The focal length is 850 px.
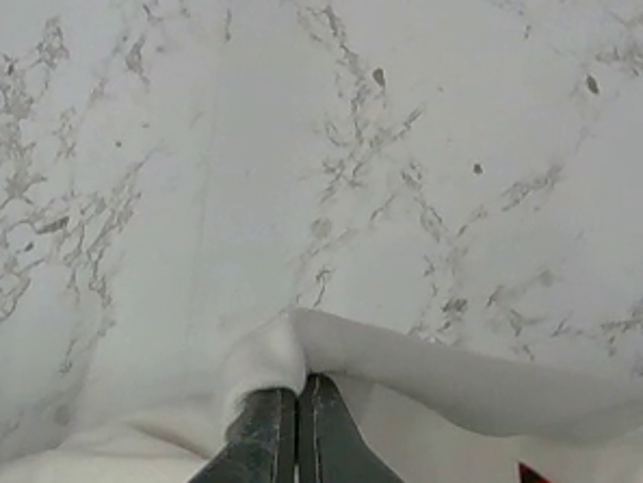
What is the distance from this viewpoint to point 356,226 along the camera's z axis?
0.497m

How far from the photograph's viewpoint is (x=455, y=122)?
1.655 feet

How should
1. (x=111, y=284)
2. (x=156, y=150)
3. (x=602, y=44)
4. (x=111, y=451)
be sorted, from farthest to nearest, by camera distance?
(x=156, y=150) → (x=111, y=284) → (x=602, y=44) → (x=111, y=451)

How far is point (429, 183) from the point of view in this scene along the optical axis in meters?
0.494

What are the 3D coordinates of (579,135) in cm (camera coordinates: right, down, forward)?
(14.4, -5.9, 47.6)

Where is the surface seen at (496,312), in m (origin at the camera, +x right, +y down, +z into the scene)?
(0.093, 0.038, 0.448)

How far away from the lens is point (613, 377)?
414 mm

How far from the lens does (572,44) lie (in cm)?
50.1

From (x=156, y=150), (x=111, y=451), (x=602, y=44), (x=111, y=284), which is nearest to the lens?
(x=111, y=451)

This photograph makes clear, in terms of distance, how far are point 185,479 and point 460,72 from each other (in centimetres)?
28.7

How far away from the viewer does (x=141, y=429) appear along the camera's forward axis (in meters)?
0.447

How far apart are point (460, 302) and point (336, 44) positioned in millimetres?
201

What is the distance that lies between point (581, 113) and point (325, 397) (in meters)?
0.391

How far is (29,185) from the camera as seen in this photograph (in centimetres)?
59.4

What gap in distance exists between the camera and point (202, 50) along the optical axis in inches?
23.40

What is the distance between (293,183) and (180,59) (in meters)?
0.143

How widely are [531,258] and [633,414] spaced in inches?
3.81

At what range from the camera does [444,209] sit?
48.3 cm

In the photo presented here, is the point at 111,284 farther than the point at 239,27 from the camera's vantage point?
No

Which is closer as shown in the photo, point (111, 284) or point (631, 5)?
point (631, 5)

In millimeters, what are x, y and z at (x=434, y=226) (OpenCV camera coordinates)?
(64, -8, 481)

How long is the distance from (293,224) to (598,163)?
177 mm
